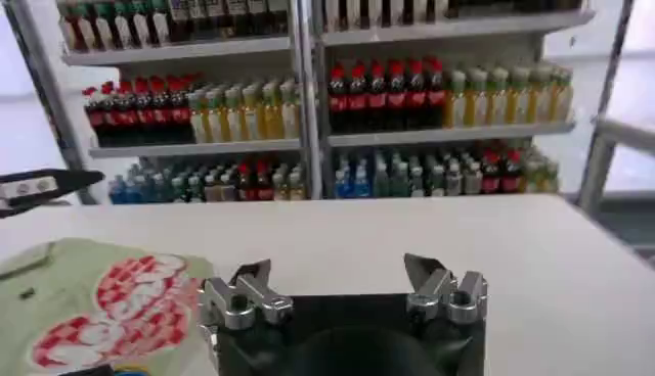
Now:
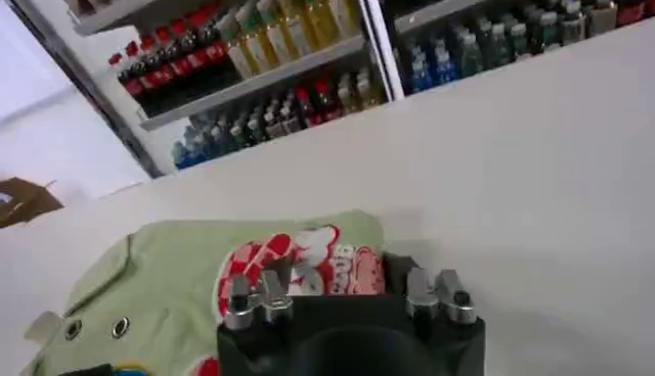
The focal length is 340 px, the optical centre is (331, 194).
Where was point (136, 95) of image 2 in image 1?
[96, 125]
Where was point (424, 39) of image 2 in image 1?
[354, 156]
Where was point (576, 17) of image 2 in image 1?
[455, 175]
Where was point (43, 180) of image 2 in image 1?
out of view
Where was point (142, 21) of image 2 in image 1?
[127, 70]
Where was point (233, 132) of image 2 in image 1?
[175, 181]
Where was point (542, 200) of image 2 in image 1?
[303, 281]
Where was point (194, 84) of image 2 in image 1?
[153, 133]
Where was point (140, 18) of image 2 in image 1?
[126, 68]
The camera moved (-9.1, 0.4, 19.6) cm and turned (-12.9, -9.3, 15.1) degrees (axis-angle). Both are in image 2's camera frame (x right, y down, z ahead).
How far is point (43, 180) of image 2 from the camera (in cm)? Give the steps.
Same point in image 1: out of view, so can't triangulate
Estimated depth ≈ 233.0 cm
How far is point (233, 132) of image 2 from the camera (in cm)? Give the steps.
Same point in image 1: (175, 181)
Lens distortion: small
Without the rotation = (175, 181) rotated by (12.9, 9.3, -15.1) degrees = (227, 139)
Disparity in y = 139 - 132 = 7 px, too small to triangulate
Estimated depth ≈ 128.9 cm
